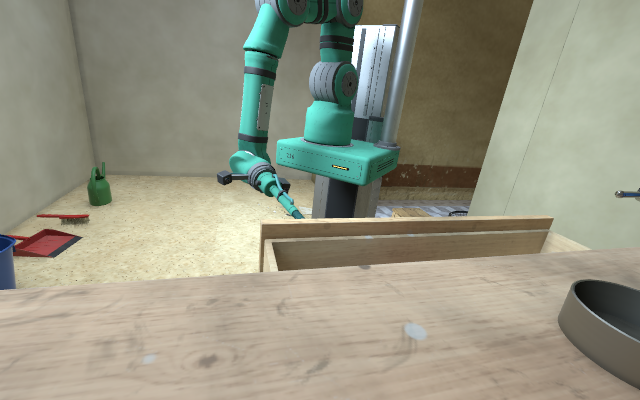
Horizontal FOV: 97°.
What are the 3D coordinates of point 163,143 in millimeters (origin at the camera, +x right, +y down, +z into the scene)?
(-1666, -601, 3041)

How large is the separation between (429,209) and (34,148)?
3411mm

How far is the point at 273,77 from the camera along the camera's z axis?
677 millimetres

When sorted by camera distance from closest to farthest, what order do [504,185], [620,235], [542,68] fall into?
[620,235] < [542,68] < [504,185]

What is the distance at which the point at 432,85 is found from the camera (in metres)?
2.898

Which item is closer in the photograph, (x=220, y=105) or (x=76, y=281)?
(x=76, y=281)

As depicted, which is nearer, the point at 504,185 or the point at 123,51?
the point at 504,185

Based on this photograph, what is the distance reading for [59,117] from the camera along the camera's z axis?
7.670 ft

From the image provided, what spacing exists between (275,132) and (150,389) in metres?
3.322

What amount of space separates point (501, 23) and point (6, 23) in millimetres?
3983

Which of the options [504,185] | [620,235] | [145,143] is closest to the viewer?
[620,235]

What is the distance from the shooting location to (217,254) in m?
1.825

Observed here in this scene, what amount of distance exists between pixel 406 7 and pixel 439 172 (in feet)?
9.056

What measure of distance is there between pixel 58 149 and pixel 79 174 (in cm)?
37.5

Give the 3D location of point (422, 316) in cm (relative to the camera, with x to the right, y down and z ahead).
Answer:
(7.4, 8.4, 20.5)

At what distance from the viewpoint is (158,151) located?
305.6cm

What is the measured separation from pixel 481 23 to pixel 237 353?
3.597 metres

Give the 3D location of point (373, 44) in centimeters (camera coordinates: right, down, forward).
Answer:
(17.8, -51.6, 94.8)

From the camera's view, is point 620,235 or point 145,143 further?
point 145,143

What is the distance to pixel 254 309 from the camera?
194 mm

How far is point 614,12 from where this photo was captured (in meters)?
0.735

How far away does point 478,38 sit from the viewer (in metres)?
2.849

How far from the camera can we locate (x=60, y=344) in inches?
6.06
